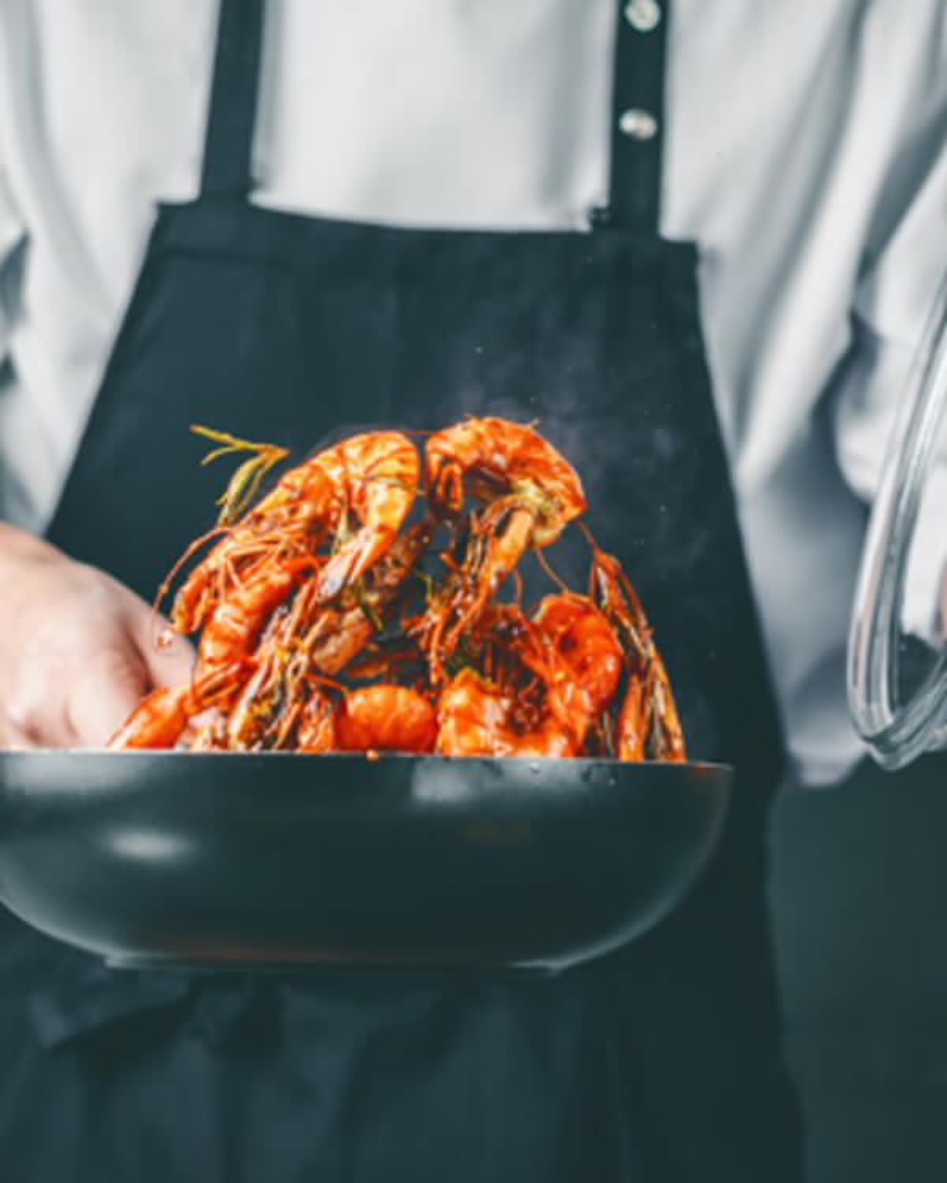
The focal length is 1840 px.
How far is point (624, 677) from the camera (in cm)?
70.6
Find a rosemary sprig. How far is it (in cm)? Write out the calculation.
Position in the image: (243, 472)
Edge pixels: (234, 436), (239, 516)
Apparent span = √((239 − 234)² + (516 − 436)²) = 80 px
Physical span ≈ 3.0 cm
Depth = focal length × physical span / apparent span = 1840 × 3.0 / 80 = 69.0 cm
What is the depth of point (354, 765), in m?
0.538
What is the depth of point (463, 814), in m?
0.548
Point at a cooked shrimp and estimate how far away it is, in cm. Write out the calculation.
Position in the image: (501, 516)
Edge pixels: (437, 671), (523, 425)
Apparent span = √((523 − 437)² + (671 − 425)²) = 261 px
Physical span ≈ 9.6 cm
Depth = focal length × physical span / apparent span = 1840 × 9.6 / 261 = 67.7 cm
